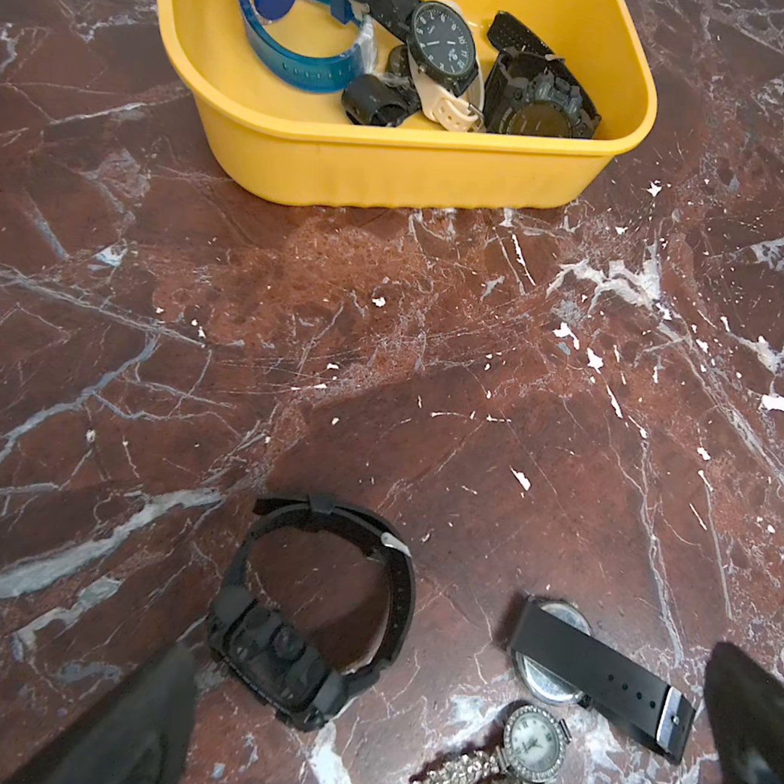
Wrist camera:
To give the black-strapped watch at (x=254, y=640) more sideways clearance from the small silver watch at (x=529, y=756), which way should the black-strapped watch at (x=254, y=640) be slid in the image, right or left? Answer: Left
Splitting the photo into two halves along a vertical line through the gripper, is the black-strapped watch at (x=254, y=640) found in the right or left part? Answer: Left
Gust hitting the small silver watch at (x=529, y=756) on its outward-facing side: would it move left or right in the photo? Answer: Left
